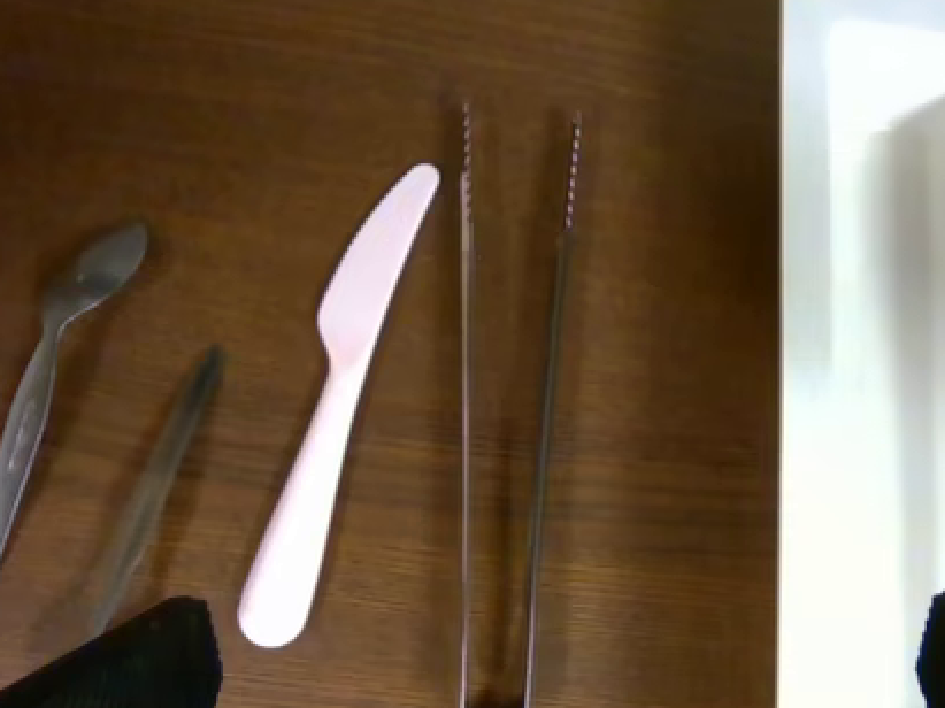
Q1. How far off is the white plastic knife at column 279, row 596 from the hand's fingertips? Report lengths in cm.
A1. 17.7cm

Q2. How far ahead of the fingertips is the metal spoon at column 100, row 274, measured along the gripper's pointing direction? Report lengths in cm.
A2. 17.2cm

Q3. To get my fingers lined up with the metal spoon at column 100, row 274, which way and how far do I move sideways? Report lengths in cm.
A3. left: 16.3cm

